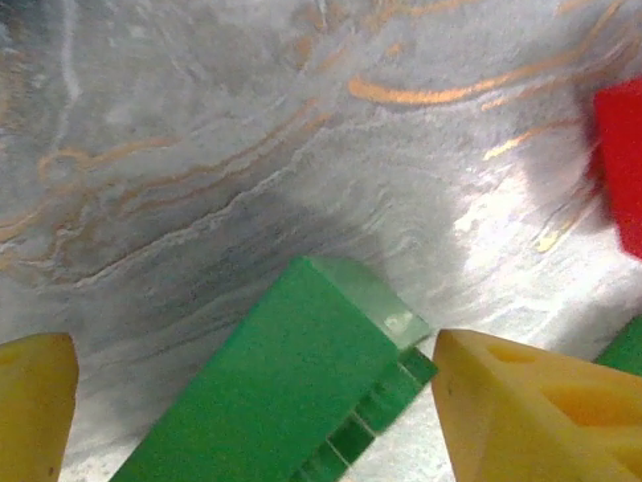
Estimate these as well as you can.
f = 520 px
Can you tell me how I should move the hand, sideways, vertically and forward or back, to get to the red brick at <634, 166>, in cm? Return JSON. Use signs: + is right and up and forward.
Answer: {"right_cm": 6.4, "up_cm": 3.4, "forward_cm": 1.0}
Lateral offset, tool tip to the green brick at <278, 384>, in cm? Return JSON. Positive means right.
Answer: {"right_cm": 0.4}
